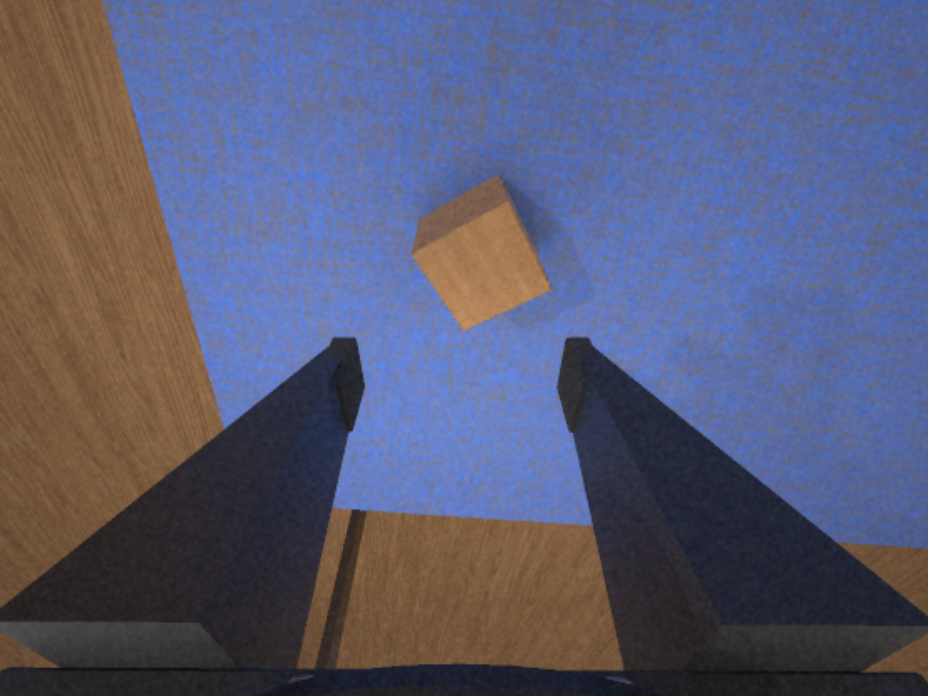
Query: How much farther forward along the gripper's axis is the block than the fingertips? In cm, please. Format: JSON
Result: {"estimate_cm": 7.3}
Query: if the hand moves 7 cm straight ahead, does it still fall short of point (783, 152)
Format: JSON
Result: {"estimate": true}
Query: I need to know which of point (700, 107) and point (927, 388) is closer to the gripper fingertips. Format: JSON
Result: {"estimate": "point (700, 107)"}
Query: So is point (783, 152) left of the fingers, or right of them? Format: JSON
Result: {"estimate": "right"}
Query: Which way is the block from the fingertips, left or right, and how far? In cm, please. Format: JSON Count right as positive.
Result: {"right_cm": 0.8}
